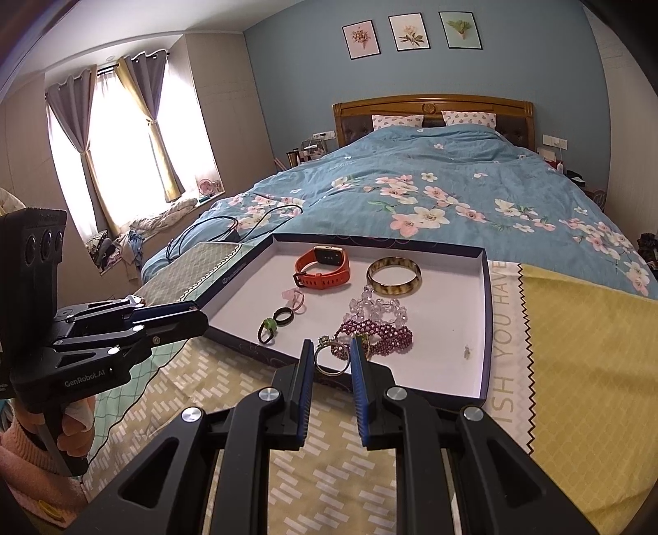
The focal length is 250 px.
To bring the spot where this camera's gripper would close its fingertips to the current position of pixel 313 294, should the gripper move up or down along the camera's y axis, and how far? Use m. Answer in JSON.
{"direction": "up", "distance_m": 0.027}

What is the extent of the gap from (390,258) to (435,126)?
6.362 ft

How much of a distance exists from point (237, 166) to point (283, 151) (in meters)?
0.604

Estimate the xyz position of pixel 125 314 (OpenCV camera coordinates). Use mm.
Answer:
(-154, 22, 143)

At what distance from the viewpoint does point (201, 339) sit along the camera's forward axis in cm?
25.9

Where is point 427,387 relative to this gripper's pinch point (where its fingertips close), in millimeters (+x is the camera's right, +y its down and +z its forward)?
(72, 41, 40)

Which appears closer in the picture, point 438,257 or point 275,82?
point 438,257

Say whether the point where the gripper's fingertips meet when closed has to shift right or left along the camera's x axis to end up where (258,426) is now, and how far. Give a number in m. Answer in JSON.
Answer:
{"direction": "left", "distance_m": 0.022}

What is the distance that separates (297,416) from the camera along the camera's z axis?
0.238 feet

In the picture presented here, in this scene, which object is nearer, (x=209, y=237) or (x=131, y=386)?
(x=131, y=386)

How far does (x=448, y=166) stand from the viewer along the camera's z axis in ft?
3.066

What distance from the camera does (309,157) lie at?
230.7cm

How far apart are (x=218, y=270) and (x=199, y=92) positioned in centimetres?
245.7

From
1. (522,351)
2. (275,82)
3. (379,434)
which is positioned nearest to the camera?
(379,434)

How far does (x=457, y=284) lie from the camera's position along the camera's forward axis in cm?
25.1

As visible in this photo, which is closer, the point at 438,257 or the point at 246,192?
the point at 438,257

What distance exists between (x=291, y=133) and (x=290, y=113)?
9.72 inches

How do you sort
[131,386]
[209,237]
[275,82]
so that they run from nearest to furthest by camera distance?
[131,386]
[209,237]
[275,82]

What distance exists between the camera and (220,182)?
2.224 m

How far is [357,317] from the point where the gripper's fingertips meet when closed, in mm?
116

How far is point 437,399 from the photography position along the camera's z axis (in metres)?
0.137

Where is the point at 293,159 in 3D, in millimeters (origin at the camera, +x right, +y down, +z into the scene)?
(-367, -1245, 2270)

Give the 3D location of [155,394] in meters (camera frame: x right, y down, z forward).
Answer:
(-0.183, 0.114, 0.199)

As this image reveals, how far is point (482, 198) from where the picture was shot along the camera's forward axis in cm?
66.0

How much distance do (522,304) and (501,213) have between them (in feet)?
1.736

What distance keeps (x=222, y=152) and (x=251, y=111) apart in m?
0.655

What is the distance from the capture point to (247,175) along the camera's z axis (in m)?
2.454
